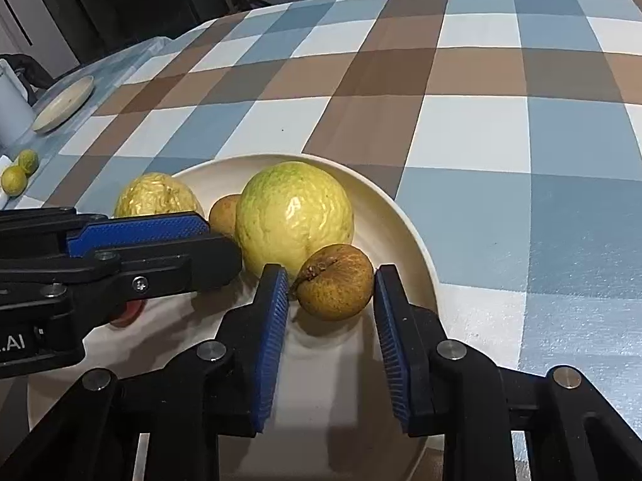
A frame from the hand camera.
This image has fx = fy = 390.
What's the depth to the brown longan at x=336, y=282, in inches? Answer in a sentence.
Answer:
From where the picture was taken, the brown longan at x=336, y=282 is about 4.6 in away.
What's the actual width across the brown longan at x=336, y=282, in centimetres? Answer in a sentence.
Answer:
In reality, the brown longan at x=336, y=282 is 2.5 cm wide.
